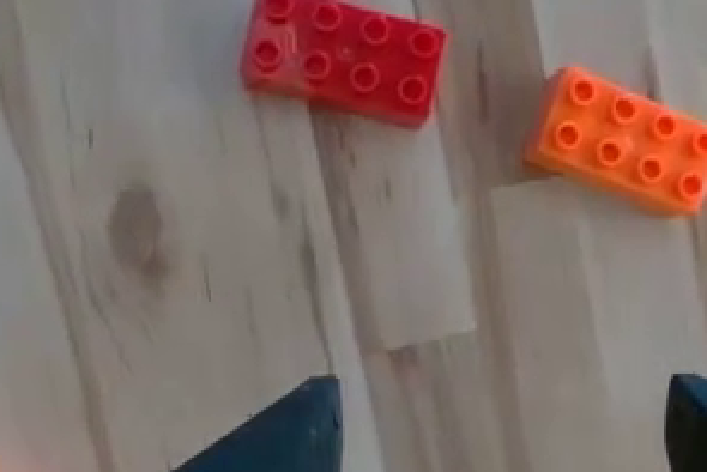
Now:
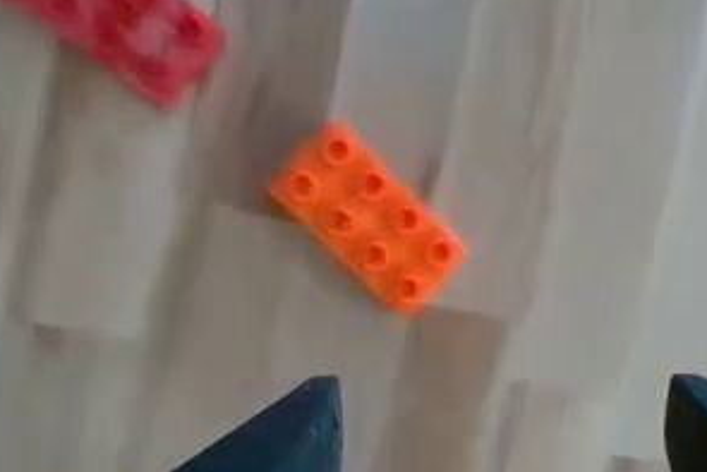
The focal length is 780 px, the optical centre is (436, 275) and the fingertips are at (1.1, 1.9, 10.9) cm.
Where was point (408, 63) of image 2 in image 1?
out of view
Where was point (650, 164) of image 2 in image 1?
out of view
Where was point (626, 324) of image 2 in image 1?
out of view
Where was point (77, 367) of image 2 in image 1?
[436, 373]
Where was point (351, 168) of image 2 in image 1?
[601, 102]
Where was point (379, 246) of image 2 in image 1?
[651, 159]
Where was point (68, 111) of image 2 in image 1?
[339, 162]
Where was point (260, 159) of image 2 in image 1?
[502, 134]
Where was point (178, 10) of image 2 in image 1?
[407, 30]
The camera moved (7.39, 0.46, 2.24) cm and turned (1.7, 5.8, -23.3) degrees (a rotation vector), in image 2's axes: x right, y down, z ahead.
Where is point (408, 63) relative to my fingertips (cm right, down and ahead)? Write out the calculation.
Match in image 1: out of view, so can't triangulate
Depth by eye ≈ 27.2 cm
Right of the camera = (x - centre x) · depth / focal length = (408 - 436) · 27.2 / 780 = -1.0 cm
Down from the camera = (y - centre y) · depth / focal length = (63 - 275) · 27.2 / 780 = -7.4 cm
From the fingertips = (right, down, depth) - fingertips = (-1.0, -7.4, 27.2) - (1.1, 1.9, 10.9) = (-2.1, -9.3, 16.3) cm
Would closing now pinch that exact spot? no
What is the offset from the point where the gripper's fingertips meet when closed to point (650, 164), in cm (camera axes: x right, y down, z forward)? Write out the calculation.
Match in image 1: out of view, so can't triangulate
Depth by eye ≈ 29.9 cm
Right of the camera = (x - centre x) · depth / focal length = (650 - 436) · 29.9 / 780 = 8.2 cm
Down from the camera = (y - centre y) · depth / focal length = (164 - 275) · 29.9 / 780 = -4.3 cm
From the fingertips = (right, down, depth) - fingertips = (8.2, -4.3, 29.9) - (1.1, 1.9, 10.9) = (7.1, -6.2, 19.0) cm
Would closing now pinch that exact spot? no
